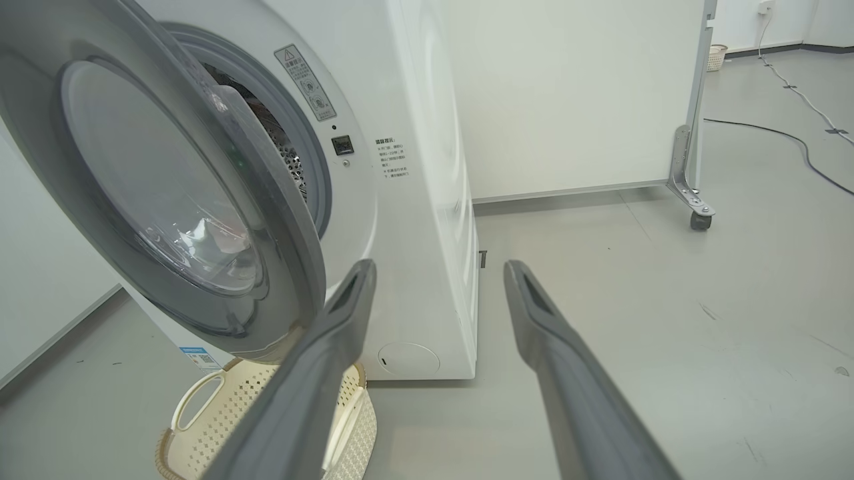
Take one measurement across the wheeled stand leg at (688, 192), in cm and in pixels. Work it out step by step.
True span ≈ 24.3 cm
Edge pixels: (674, 142), (700, 230)
Span in the image = √((700 − 674)² + (230 − 142)²) = 92 px
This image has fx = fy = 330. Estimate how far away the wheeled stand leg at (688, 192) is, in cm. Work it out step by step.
Distance = focal length × true span ÷ span in the image = 330 × 24.3 ÷ 92 = 87.2 cm
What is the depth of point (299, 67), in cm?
33.7
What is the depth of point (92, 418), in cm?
71.7
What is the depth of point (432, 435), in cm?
53.4
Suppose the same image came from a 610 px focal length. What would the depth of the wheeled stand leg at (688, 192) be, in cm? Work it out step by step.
Distance = focal length × true span ÷ span in the image = 610 × 24.3 ÷ 92 = 161.1 cm
